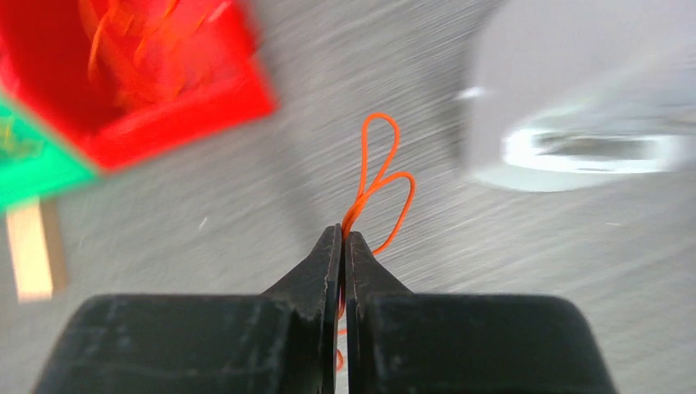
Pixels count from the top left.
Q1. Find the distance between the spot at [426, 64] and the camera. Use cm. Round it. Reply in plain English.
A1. Roughly 24 centimeters from the viewpoint.

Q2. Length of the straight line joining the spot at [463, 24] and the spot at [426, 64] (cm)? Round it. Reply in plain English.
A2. Roughly 4 centimeters in a straight line.

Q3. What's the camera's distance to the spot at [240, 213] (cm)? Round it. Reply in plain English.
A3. Roughly 25 centimeters.

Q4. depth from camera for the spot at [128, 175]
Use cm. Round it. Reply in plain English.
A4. 26 centimeters, roughly.

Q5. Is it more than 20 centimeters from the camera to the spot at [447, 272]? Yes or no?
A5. yes

